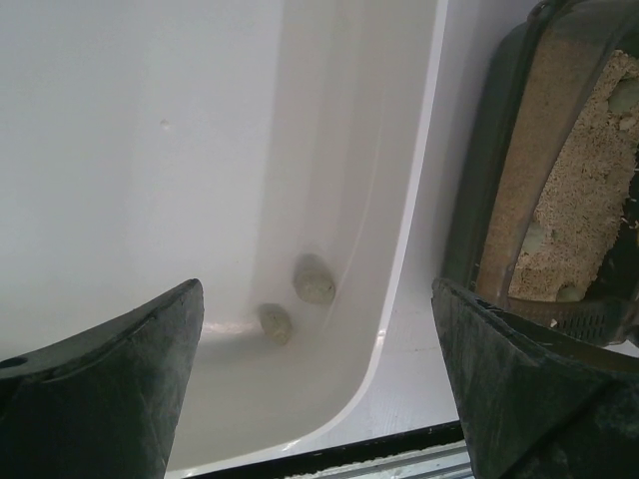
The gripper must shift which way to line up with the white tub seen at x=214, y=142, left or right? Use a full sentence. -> The white tub seen at x=214, y=142 lies to the gripper's left.
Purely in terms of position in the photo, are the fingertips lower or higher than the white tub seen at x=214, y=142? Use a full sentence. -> In the photo, the fingertips appear lower than the white tub seen at x=214, y=142.
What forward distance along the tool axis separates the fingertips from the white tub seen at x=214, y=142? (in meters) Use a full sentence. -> Depth-wise, along the approach, the white tub seen at x=214, y=142 lies in front of the fingers by 0.170 meters.
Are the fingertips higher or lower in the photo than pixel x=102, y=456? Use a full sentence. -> The fingertips are higher in the photo.
